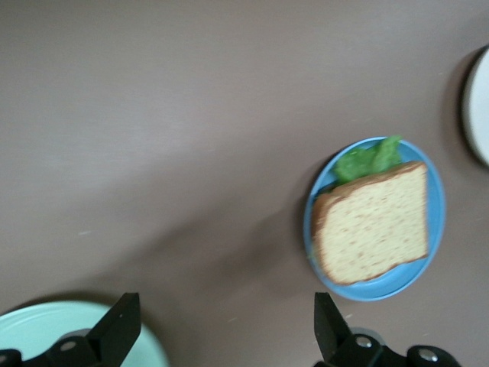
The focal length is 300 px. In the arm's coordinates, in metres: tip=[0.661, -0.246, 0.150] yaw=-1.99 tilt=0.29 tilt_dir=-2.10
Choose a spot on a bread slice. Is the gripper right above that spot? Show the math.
Bread slice: pixel (369, 223)
Where the gripper would land: (195, 228)
Offset right in the image: about 0.175 m
Offset up in the image: about 0.003 m
Image right, in the arm's axes = (cos(yaw), sin(yaw)) = (cos(-1.99), sin(-1.99)) = (-0.407, -0.913)
Image up, in the arm's axes = (-sin(yaw), cos(yaw)) = (0.913, -0.407)
Move = offset right * image right + offset up * image up = 0.175 * (-0.407, -0.913) + 0.003 * (0.913, -0.407) = (-0.068, -0.161) m
Goal = tip + move = (0.661, -0.246) + (-0.068, -0.161) = (0.593, -0.407) m
Length of the move = sqrt((-0.068)^2 + (-0.161)^2) = 0.175 m
Lined up (within 0.02 m)? 0.175 >= 0.02, so no
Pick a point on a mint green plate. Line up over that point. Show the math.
Mint green plate: pixel (31, 329)
Where the gripper would land: (195, 228)
Offset right in the image: about -0.155 m
Offset up in the image: about -0.075 m
Image right, in the arm's axes = (cos(yaw), sin(yaw)) = (cos(-1.99), sin(-1.99)) = (-0.407, -0.913)
Image up, in the arm's axes = (-sin(yaw), cos(yaw)) = (0.913, -0.407)
Move = offset right * image right + offset up * image up = -0.155 * (-0.407, -0.913) + (-0.075) * (0.913, -0.407) = (-0.005, 0.172) m
Goal = tip + move = (0.661, -0.246) + (-0.005, 0.172) = (0.656, -0.074) m
Length of the move = sqrt((-0.005)^2 + 0.172^2) = 0.172 m
Lined up to begin with (within 0.02 m)? 0.172 >= 0.02, so no
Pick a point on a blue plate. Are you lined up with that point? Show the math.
Blue plate: pixel (386, 286)
Where the gripper would land: (195, 228)
Offset right in the image: about 0.237 m
Offset up in the image: about -0.095 m
Image right, in the arm's axes = (cos(yaw), sin(yaw)) = (cos(-1.99), sin(-1.99)) = (-0.407, -0.913)
Image up, in the arm's axes = (-sin(yaw), cos(yaw)) = (0.913, -0.407)
Move = offset right * image right + offset up * image up = 0.237 * (-0.407, -0.913) + (-0.095) * (0.913, -0.407) = (-0.183, -0.178) m
Goal = tip + move = (0.661, -0.246) + (-0.183, -0.178) = (0.478, -0.424) m
Length of the move = sqrt((-0.183)^2 + (-0.178)^2) = 0.255 m
Lined up (within 0.02 m)? 0.255 >= 0.02, so no
